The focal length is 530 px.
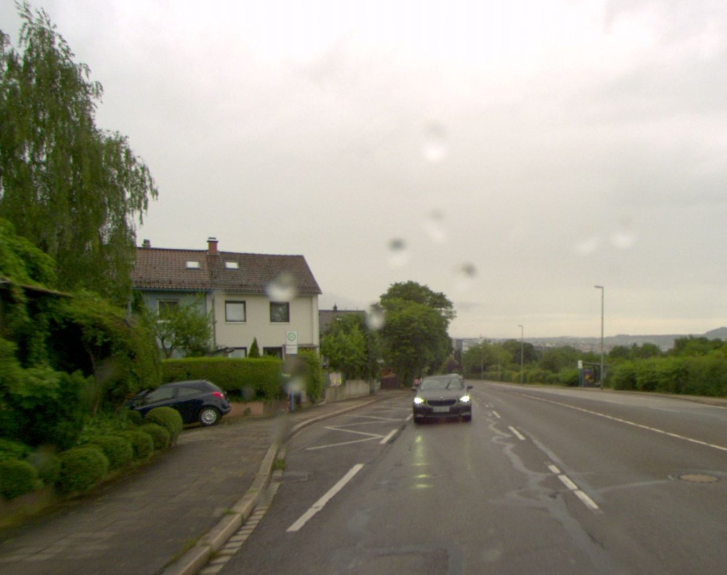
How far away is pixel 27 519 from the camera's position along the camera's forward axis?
6.07 meters

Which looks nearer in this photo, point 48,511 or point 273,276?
point 48,511

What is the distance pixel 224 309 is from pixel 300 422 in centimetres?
1615

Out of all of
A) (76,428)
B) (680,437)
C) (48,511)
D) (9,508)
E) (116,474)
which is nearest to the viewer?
(9,508)

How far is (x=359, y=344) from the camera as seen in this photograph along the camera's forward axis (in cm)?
3474

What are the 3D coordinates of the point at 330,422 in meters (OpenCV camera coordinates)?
(-1.07, 4.90, 19.09)

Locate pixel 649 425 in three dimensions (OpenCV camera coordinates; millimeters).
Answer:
(8308, 3897, 13844)

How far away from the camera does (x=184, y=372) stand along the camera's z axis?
62.4 ft

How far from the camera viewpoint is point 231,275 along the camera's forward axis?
3434 centimetres

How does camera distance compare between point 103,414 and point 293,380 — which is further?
point 293,380

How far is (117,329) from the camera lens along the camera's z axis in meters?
9.42

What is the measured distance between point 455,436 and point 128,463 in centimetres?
834

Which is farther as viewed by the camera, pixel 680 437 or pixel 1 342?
pixel 680 437

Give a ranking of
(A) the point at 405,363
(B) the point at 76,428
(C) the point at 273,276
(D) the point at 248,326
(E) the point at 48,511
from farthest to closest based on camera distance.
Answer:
(A) the point at 405,363, (C) the point at 273,276, (D) the point at 248,326, (B) the point at 76,428, (E) the point at 48,511

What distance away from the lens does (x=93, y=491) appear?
21.6 ft

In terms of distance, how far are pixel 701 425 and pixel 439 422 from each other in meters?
8.00

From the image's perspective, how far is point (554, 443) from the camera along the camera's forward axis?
11183 mm

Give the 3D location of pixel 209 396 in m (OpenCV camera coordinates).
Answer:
(-4.40, 3.27, 16.32)

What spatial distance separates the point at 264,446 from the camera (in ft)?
40.7

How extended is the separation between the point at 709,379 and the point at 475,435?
2379cm

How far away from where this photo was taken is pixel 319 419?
1904 centimetres

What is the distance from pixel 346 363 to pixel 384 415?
41.7 ft

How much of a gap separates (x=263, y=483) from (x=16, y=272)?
5.00m
